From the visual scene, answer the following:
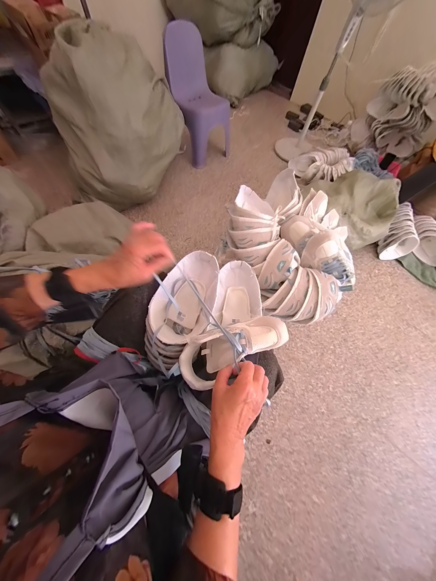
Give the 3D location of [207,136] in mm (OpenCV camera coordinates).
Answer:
(-71, -1004, 1215)

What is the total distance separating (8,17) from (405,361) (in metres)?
2.905

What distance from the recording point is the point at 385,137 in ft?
4.675

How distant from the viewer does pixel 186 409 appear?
386 mm

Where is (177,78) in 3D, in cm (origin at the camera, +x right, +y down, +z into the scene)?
(-21.0, -110.9, 97.4)

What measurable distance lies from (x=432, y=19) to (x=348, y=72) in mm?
441

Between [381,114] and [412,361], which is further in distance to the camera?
[381,114]

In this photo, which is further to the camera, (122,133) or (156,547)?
(122,133)

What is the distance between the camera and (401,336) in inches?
37.77

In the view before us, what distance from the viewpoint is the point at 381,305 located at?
1.026 m

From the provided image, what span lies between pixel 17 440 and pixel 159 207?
124.5cm

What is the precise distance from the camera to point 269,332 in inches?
14.82

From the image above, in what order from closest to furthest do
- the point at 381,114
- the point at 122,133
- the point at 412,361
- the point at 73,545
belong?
the point at 73,545 → the point at 122,133 → the point at 412,361 → the point at 381,114

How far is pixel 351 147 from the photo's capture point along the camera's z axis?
5.049 ft

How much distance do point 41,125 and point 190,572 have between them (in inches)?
82.69

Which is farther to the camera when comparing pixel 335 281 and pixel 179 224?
pixel 179 224

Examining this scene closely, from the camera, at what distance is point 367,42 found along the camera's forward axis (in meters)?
1.318

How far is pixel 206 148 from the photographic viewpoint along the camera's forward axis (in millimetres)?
1263

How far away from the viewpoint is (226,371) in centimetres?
34.2

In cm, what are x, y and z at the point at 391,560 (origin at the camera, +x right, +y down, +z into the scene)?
(58.5, 90.9, 62.7)

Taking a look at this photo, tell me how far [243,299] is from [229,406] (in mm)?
296

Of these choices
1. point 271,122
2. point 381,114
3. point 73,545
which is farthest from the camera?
point 271,122

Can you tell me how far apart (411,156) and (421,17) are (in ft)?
2.537
